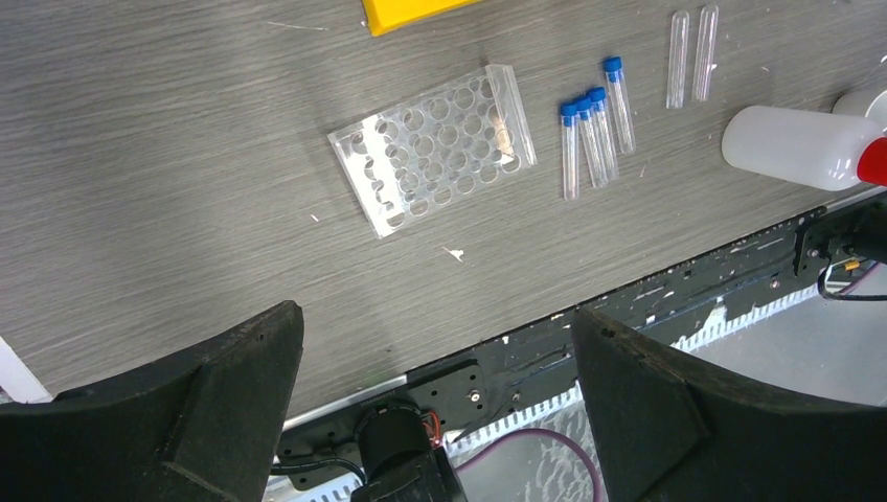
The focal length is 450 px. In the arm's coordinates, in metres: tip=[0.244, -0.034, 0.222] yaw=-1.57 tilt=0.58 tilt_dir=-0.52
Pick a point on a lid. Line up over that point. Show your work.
Lid: pixel (872, 161)
Going straight down, the gripper lands at: (353, 182)
Error right in the image: about 0.367 m
Error up in the image: about 0.013 m
Image right, in the arm's axes = (cos(yaw), sin(yaw)) = (cos(-1.57), sin(-1.57)) = (0.001, -1.000)
Image up, in the arm's axes = (-sin(yaw), cos(yaw)) = (1.000, 0.001)
Move = error right * image right + error up * image up = 0.367 * (0.001, -1.000) + 0.013 * (1.000, 0.001) = (0.013, -0.367) m
Goal = tip + move = (0.244, -0.034) + (0.013, -0.367) = (0.257, -0.401) m
Distance to move = sqrt(0.013^2 + (-0.367)^2) = 0.367 m
Lined up already (within 0.02 m)? 0.367 >= 0.02, so no
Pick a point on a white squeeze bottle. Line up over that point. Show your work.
White squeeze bottle: pixel (820, 151)
Going straight down, the gripper lands at: (353, 182)
Error right in the image: about 0.356 m
Error up in the image: about 0.017 m
Image right, in the arm's axes = (cos(yaw), sin(yaw)) = (cos(-1.57), sin(-1.57)) = (0.001, -1.000)
Image up, in the arm's axes = (-sin(yaw), cos(yaw)) = (1.000, 0.001)
Move = error right * image right + error up * image up = 0.356 * (0.001, -1.000) + 0.017 * (1.000, 0.001) = (0.017, -0.356) m
Goal = tip + move = (0.244, -0.034) + (0.017, -0.356) = (0.261, -0.390) m
Distance to move = sqrt(0.017^2 + (-0.356)^2) = 0.356 m
Lined up already (within 0.02 m)? 0.356 >= 0.02, so no
